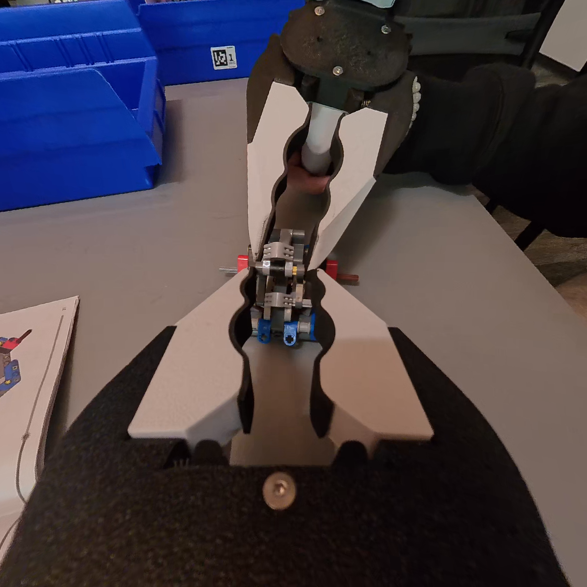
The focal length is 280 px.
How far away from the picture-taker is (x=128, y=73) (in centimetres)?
34.3

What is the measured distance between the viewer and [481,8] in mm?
813

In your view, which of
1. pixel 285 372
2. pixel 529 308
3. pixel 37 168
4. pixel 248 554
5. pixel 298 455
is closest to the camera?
pixel 248 554

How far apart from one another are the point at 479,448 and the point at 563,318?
197 mm

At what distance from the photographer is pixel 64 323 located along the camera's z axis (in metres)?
0.187

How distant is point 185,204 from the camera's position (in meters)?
0.266

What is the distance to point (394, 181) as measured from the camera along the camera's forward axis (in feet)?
0.940

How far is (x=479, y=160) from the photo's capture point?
259 millimetres

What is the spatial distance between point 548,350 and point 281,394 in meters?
0.173

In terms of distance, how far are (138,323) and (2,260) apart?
0.485ft

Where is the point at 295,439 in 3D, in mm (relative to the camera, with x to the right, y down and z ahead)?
(1, 82, 151)

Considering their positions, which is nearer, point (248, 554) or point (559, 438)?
point (248, 554)

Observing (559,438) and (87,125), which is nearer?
(559,438)

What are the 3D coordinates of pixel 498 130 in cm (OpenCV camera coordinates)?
(17.1, -13.6, 24.4)

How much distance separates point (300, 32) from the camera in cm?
16.3

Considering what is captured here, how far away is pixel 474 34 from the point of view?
82.9 centimetres

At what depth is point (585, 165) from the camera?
25.2 cm

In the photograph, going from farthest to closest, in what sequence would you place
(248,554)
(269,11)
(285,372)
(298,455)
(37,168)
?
1. (269,11)
2. (37,168)
3. (285,372)
4. (298,455)
5. (248,554)

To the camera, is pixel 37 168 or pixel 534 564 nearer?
pixel 534 564

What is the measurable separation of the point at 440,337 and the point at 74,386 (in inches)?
9.36

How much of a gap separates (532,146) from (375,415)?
11.98 inches

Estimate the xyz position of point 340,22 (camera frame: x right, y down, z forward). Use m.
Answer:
(0.026, -0.155, 0.166)

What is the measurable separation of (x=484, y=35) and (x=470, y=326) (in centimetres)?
107.4
